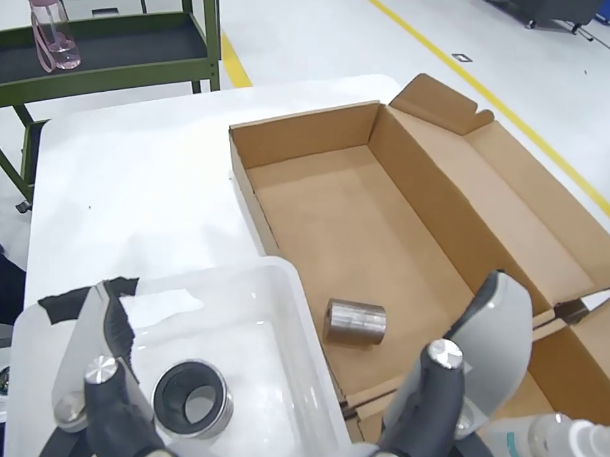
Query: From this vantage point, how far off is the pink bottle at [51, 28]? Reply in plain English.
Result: Around 76.8 cm.
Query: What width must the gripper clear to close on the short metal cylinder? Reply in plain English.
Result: It measures about 4.0 cm.
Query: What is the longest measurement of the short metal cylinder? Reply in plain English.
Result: I'd put the short metal cylinder at 5.6 cm.
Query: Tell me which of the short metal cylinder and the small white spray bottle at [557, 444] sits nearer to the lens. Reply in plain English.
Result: The small white spray bottle, it seems.
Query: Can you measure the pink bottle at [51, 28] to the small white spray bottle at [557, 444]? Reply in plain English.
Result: That's roughly 121.3 cm.
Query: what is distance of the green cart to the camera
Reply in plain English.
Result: Approximately 76.8 cm.
